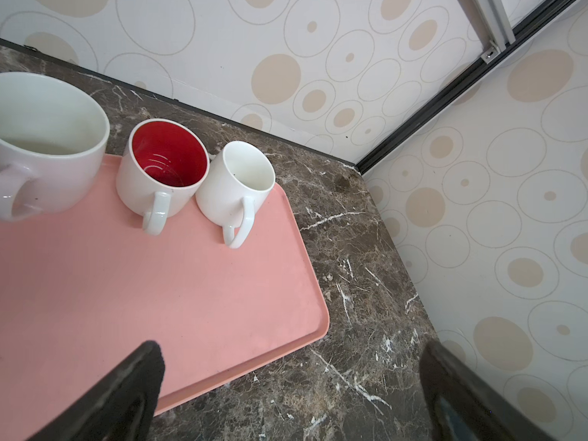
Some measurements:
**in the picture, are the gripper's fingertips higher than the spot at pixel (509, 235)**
No.

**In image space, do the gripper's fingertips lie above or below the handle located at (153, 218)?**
Below.

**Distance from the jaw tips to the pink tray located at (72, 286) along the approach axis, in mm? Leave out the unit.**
126

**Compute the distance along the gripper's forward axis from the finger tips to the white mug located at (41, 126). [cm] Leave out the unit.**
18.3

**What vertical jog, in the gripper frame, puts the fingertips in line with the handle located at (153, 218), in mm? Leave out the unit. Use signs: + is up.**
-38

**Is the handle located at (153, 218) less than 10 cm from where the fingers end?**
No.

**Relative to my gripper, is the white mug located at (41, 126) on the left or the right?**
left

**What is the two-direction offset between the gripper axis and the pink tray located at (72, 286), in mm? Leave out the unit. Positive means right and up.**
[-201, -79]

